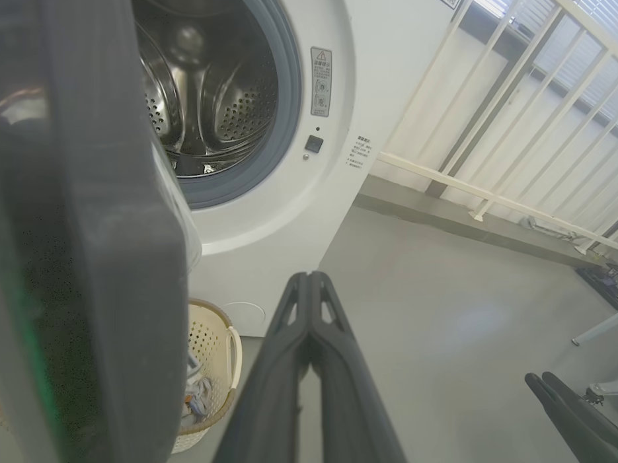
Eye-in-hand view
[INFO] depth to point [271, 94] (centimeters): 39.3
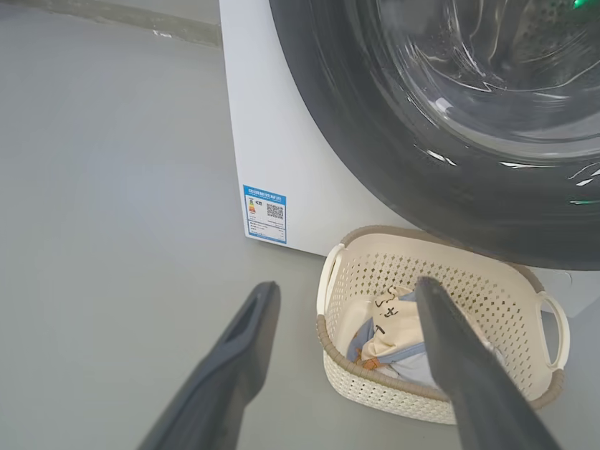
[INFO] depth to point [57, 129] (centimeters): 82.5
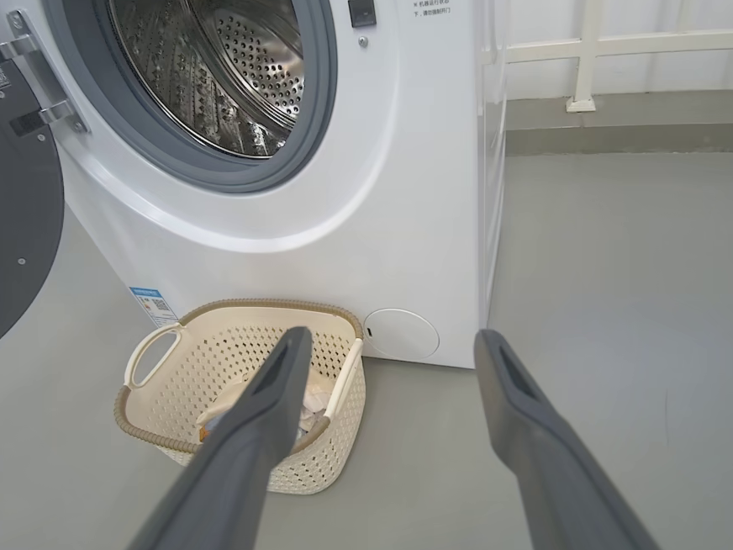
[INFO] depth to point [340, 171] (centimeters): 43.6
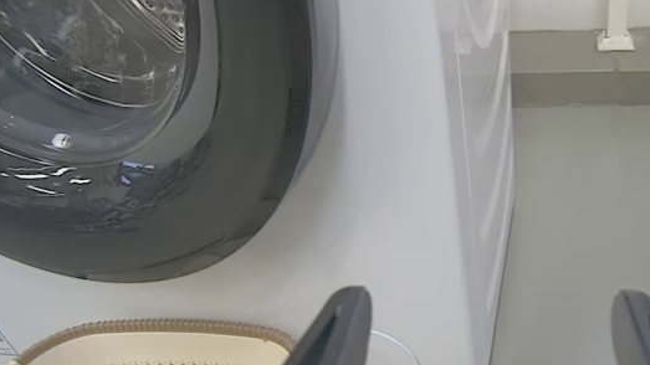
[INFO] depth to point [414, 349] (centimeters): 53.5
